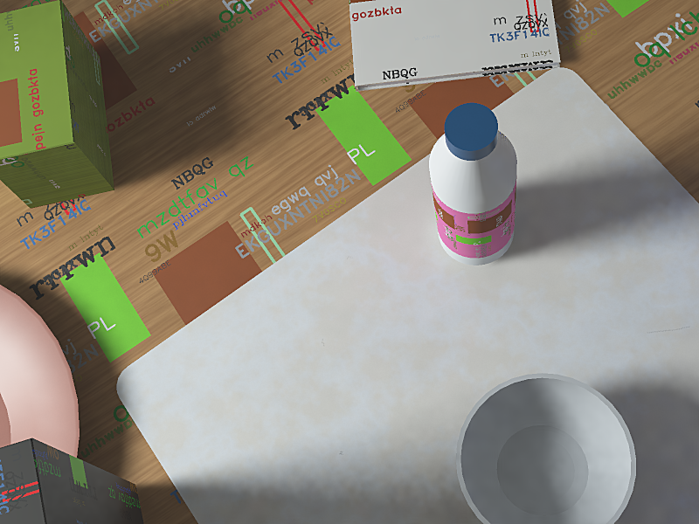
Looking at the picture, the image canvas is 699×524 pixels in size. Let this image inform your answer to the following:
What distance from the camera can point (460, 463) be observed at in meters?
0.655

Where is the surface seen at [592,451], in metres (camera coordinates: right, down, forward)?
(0.154, 0.120, 0.682)

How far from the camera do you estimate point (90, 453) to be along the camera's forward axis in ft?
2.407

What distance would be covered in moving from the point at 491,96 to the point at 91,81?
0.296 m

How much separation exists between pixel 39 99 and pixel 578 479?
0.439 metres

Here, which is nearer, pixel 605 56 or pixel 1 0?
pixel 605 56

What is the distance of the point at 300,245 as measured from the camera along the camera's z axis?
76.5cm

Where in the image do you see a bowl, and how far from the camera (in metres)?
(545, 454), 0.690 metres

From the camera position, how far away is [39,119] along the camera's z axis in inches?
28.82

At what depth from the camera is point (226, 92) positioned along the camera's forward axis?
0.815 metres

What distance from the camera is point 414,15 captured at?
80.6 cm

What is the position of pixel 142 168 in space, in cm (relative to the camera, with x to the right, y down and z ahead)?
(-15.4, -6.9, 80.2)

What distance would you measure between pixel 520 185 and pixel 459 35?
12.6 cm

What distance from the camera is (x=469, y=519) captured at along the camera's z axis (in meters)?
0.687

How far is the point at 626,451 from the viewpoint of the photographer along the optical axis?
65.1 centimetres

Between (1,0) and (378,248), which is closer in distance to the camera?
(378,248)

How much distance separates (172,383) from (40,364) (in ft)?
0.302

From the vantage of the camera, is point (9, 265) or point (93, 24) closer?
point (9, 265)
